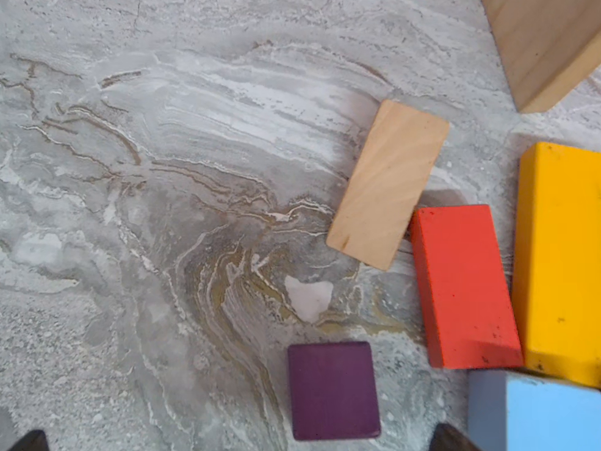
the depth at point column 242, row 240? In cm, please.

The depth is 18.9 centimetres.

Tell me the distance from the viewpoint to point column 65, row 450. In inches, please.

Approximately 6.3 inches.

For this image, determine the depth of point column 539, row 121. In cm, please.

It's 21.3 centimetres away.

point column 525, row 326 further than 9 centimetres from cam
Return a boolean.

true

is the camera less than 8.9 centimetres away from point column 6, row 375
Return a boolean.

false

